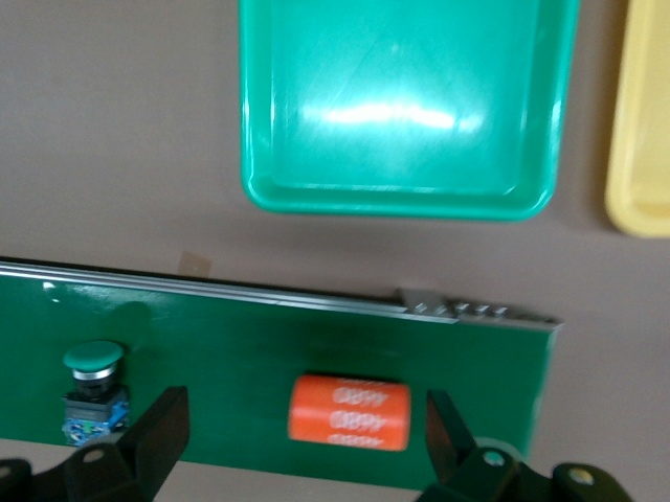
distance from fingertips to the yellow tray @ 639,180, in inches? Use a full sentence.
The gap between the jaw tips and the yellow tray @ 639,180 is about 13.2 inches.
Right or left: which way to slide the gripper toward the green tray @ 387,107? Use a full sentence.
The lateral correction needed for the green tray @ 387,107 is to the right.
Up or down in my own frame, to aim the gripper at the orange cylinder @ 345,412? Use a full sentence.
In the gripper's frame, pointing straight at the orange cylinder @ 345,412 requires the gripper to move down.
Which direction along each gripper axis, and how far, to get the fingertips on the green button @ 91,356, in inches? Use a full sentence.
The hand-frame displacement from the fingertips to the green button @ 91,356 is 7.0 inches left, 1.5 inches down and 5.7 inches forward.
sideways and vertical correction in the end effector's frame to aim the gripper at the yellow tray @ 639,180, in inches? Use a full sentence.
To line the gripper up with the yellow tray @ 639,180 in its own frame, it should move 10.4 inches right and 3.9 inches up.
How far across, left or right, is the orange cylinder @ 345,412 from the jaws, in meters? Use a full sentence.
The arm's lateral step to align the jaws with the orange cylinder @ 345,412 is 0.018 meters right.
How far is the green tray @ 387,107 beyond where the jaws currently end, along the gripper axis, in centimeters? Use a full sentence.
The approach-axis offset between the TCP and the green tray @ 387,107 is 19.4 centimeters.
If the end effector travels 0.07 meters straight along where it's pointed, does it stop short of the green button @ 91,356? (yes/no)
yes
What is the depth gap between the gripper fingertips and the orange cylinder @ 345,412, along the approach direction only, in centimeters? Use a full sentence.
The approach depth from the fingertips to the orange cylinder @ 345,412 is about 11.6 centimeters.
